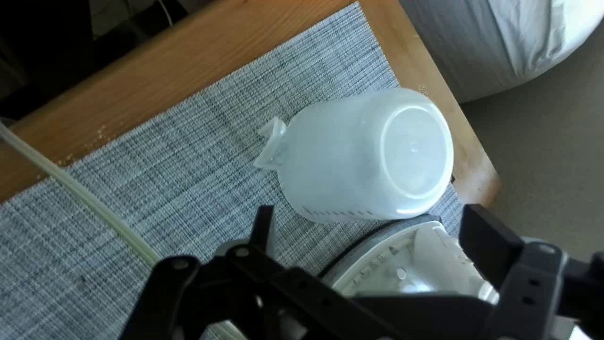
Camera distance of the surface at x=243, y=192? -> 0.32 metres
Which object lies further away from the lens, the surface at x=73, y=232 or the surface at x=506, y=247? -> The surface at x=73, y=232
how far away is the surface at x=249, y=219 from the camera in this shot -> 0.33 metres
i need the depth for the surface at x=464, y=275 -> 0.31 metres
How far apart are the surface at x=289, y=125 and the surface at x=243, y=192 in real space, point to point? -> 0.08 metres
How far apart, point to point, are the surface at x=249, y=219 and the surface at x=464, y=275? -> 0.20 metres
